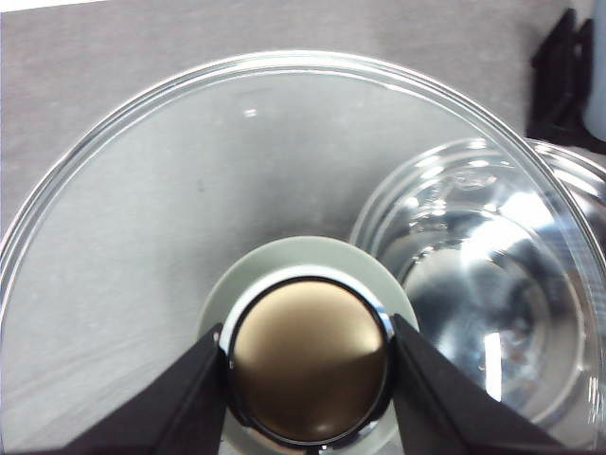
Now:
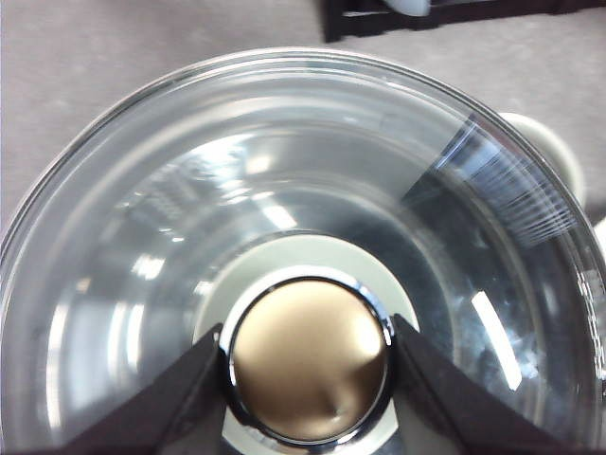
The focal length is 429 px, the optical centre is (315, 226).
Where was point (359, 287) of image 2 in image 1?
moved
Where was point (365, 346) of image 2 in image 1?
moved
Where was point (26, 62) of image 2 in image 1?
[330, 89]
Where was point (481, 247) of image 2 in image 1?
out of view
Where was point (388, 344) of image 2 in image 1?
moved
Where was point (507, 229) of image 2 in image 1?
out of view
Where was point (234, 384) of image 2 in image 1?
moved
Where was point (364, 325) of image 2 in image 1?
moved
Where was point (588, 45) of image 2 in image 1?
out of view
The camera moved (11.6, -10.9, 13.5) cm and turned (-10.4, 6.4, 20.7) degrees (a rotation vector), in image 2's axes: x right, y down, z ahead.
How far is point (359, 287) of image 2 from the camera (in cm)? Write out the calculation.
In image 1: it moved, so can't triangulate
Depth ≈ 11.2 cm
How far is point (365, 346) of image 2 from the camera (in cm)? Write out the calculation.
In image 1: it moved, so can't triangulate
Depth ≈ 10.7 cm
